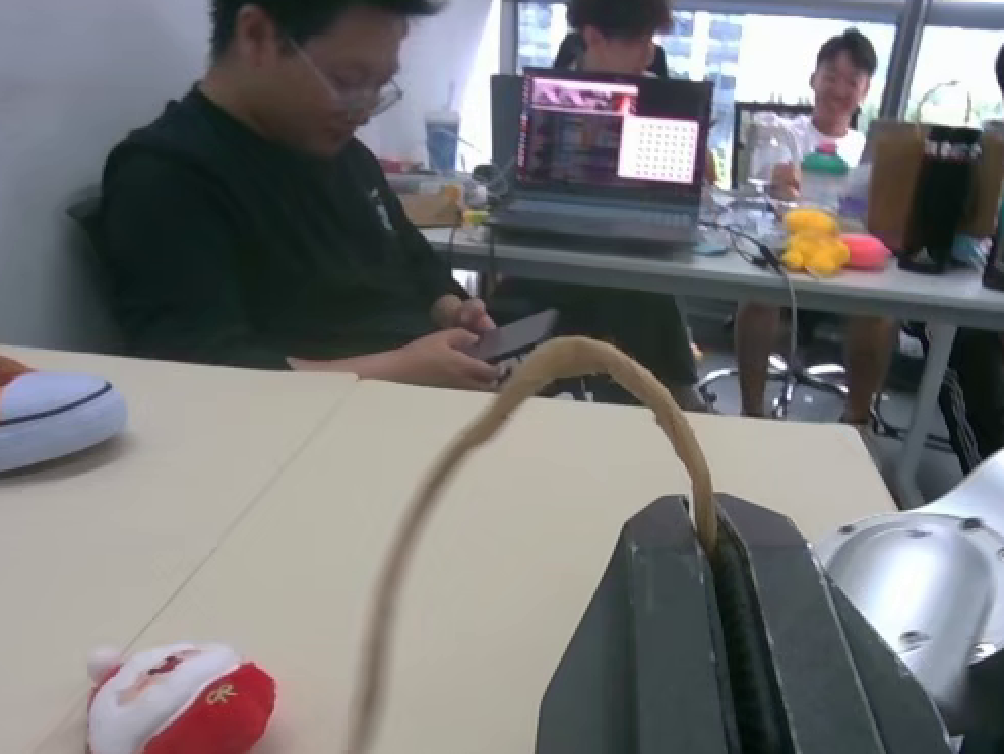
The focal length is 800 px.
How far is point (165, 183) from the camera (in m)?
0.814
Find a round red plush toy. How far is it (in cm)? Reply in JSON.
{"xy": [175, 712], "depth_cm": 26.6}
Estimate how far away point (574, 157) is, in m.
1.289
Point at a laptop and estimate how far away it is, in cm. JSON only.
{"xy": [610, 143], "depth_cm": 127.2}
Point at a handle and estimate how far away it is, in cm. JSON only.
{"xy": [563, 356], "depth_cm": 9.9}
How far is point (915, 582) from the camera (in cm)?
21.5
